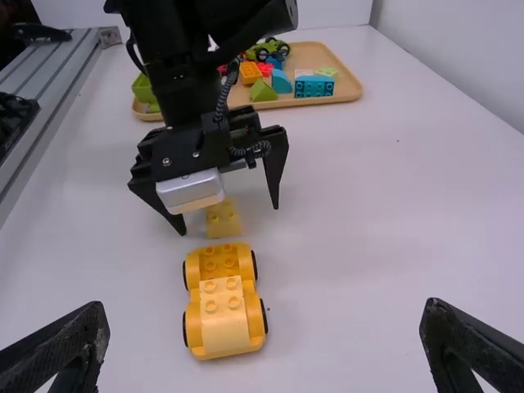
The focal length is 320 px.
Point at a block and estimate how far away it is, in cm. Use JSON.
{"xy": [281, 83], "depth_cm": 53.3}
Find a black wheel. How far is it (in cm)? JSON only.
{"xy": [266, 329], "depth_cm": 23.8}
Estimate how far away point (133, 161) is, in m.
0.419
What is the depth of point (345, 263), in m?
0.299
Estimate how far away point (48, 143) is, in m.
0.451
